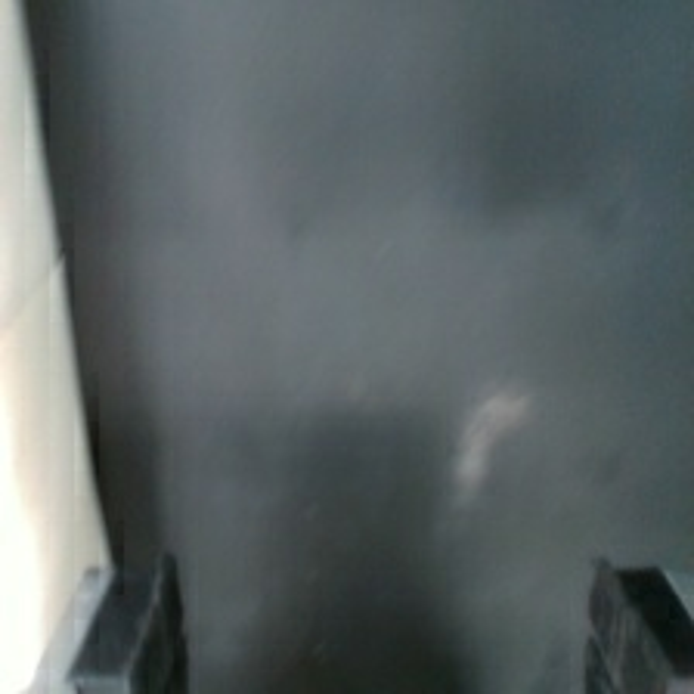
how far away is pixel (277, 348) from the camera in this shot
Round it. 0.11 meters.
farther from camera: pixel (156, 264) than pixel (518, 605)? no
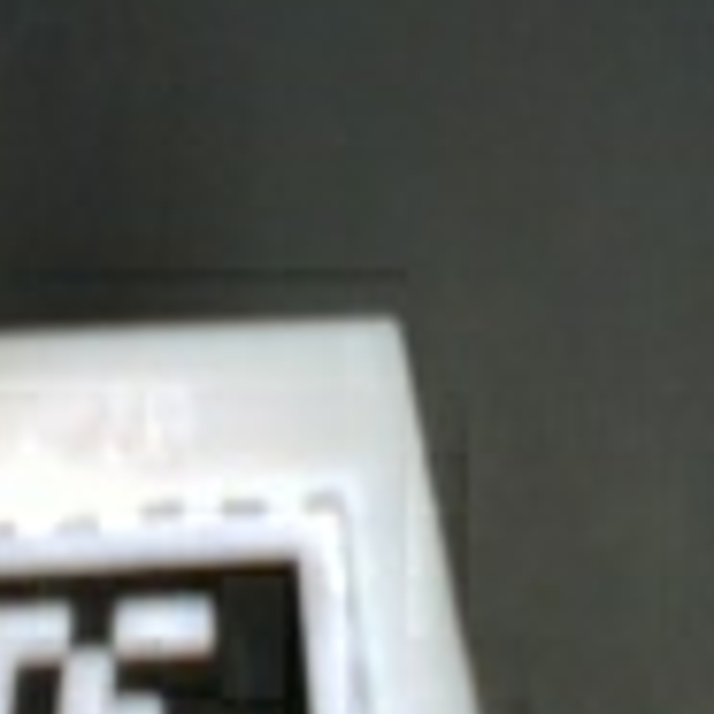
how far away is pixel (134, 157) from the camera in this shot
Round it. 0.13 meters.
